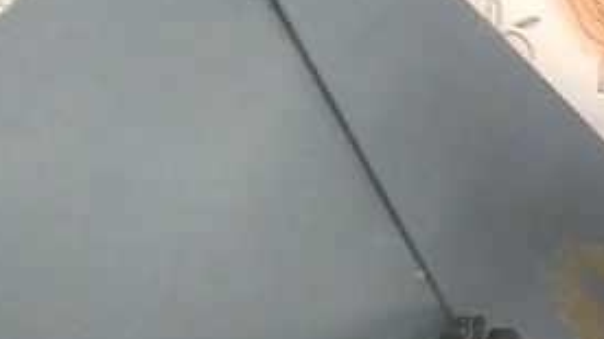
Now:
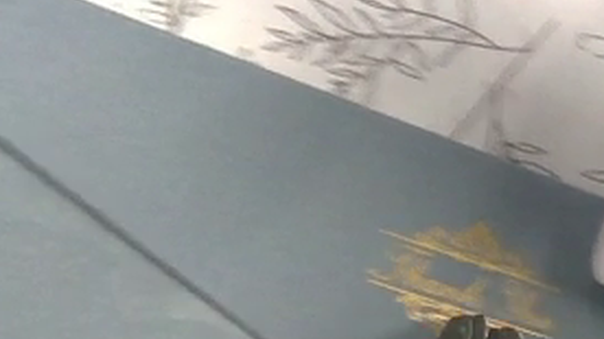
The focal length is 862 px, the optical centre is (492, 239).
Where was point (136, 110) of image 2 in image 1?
[292, 315]
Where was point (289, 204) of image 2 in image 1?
out of view
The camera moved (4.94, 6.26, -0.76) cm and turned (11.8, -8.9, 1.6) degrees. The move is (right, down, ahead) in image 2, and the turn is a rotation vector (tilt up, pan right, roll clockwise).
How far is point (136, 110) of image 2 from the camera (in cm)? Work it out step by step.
Match in image 1: (292, 315)
Lens distortion: small
Corrected for the turn = (292, 315) rotated by (-11.8, 8.9, -1.6) degrees = (429, 500)
Disparity in y = 500 - 110 = 390 px
Pixels from centre = 500 - 239 = 261 px
Depth = (focal length × move down - pixels from centre × move ahead) / disparity = (862 × 6.26 - 261 × (-0.76)) / 390 = (5396.12 - (-198.36)) / 390 = 5594.48 / 390 = 14.3 cm
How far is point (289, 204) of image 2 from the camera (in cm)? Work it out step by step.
Match in image 1: out of view, so can't triangulate
Estimated depth ≈ 14.8 cm
